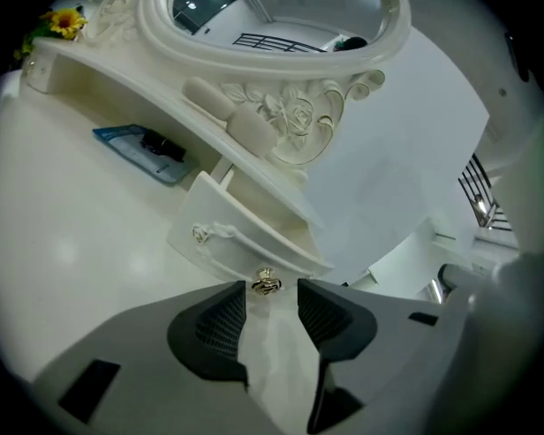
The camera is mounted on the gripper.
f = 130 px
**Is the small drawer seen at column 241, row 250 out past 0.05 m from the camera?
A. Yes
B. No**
A. Yes

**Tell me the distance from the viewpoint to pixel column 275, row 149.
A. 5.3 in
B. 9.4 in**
B. 9.4 in

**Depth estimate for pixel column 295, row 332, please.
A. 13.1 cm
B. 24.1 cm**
A. 13.1 cm

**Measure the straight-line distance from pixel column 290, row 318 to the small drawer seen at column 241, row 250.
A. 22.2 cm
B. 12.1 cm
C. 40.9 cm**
B. 12.1 cm

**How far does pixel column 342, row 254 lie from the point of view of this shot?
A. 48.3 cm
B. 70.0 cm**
A. 48.3 cm

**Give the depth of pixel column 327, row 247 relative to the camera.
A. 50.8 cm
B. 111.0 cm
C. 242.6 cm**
A. 50.8 cm

